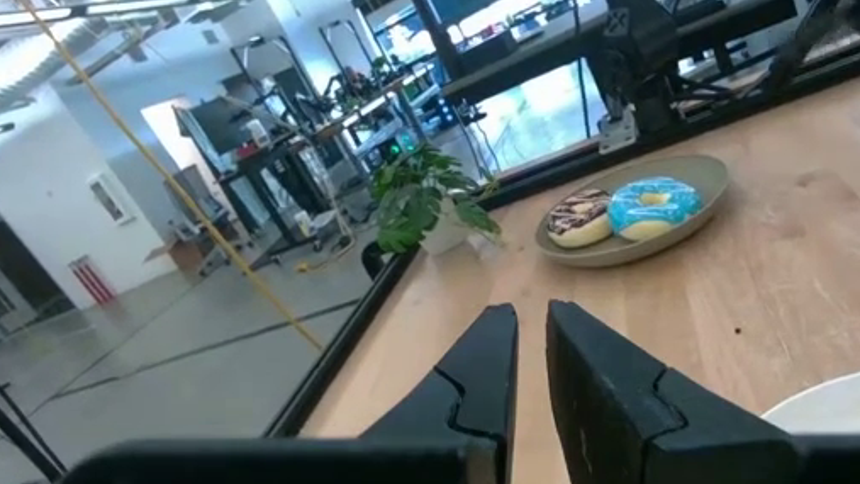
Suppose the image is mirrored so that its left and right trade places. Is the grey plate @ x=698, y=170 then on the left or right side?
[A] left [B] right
[A] left
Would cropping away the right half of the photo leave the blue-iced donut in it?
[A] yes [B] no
[B] no
